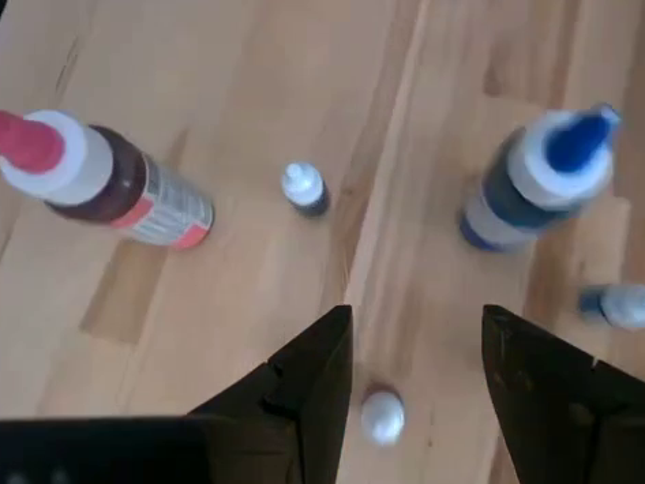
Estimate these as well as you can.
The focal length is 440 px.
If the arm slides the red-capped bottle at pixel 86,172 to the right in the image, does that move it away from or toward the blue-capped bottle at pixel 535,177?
toward
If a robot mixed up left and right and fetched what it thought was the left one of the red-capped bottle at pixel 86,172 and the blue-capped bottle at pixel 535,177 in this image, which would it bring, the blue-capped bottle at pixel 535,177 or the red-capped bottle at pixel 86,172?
the blue-capped bottle
